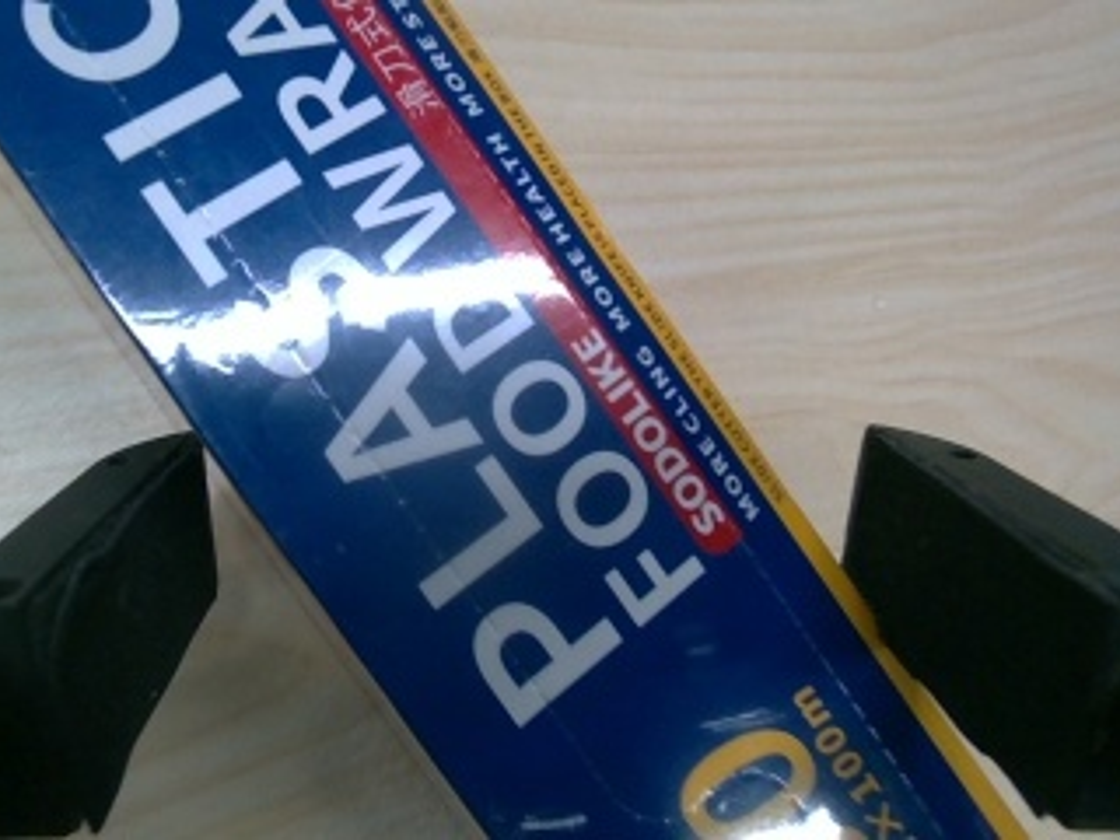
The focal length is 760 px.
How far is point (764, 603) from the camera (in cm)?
7.9
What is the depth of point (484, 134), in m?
0.079
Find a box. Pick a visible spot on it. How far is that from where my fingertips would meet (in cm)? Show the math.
Where the fingertips would meet: pixel (520, 470), depth ≈ 11.4 cm
Box: pixel (449, 400), depth ≈ 7.4 cm
Forward = object depth − fingertip depth = 7.4 − 11.4 = -4.0 cm
Right of the fingertips ≈ -1.0 cm
Down from the fingertips ≈ -0.9 cm
Straight-line distance = √(forward² + right² + down²) = √((-4.0)² + (-1.0)² + (-0.9)²) = 4.2 cm
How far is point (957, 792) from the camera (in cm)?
7.3
